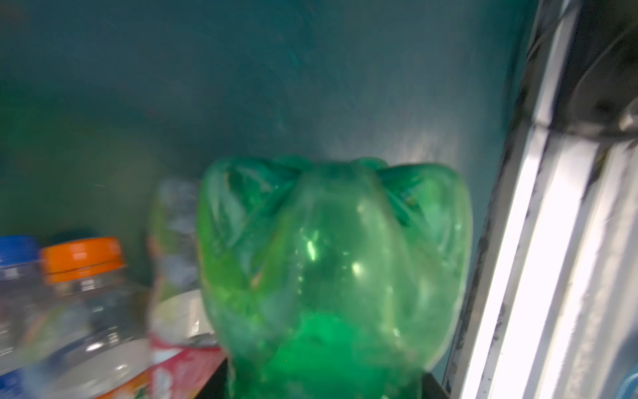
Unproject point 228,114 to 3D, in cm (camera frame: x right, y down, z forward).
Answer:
(-5.7, -6.1, 14.6)

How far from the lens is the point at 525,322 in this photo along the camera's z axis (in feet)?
0.491

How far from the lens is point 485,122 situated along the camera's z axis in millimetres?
140

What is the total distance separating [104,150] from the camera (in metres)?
0.153

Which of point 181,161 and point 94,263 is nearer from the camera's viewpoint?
point 94,263

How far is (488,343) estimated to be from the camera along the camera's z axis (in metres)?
0.153

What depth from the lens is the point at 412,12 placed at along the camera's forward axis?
0.136 metres

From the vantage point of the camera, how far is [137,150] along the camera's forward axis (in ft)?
0.498

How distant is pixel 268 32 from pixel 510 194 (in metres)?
0.182

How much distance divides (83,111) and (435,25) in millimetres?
234

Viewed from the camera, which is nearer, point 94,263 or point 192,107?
point 94,263

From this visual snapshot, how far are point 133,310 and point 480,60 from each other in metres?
0.246

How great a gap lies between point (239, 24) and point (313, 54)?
1.97 inches

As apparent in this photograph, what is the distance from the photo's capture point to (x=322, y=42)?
0.458 feet

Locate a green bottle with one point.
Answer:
[331, 269]

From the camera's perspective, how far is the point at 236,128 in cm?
14.7

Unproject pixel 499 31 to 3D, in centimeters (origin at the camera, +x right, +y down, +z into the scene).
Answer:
(11.1, -10.3, 13.4)

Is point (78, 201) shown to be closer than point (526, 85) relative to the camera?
No
